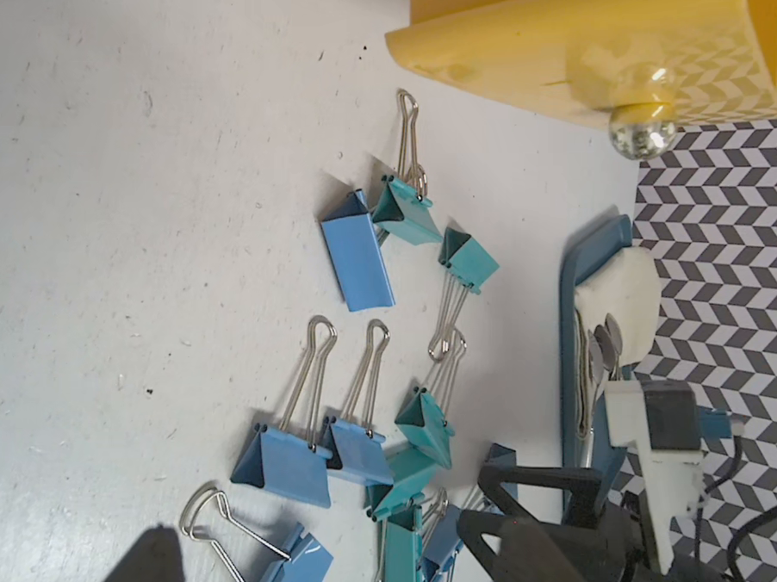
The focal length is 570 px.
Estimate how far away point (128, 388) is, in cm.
21.3
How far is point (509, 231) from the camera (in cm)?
47.5
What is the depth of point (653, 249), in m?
0.821
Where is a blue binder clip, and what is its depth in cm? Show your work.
Pixel: (283, 462)
Edge pixels: (279, 495), (331, 325)
Size in the image = √((331 − 279)² + (495 − 325)²) = 178 px
Actual size ≈ 8.2 cm
Distance = focal length × actual size ÷ size in the image = 570 × 8.2 ÷ 178 = 26.3 cm
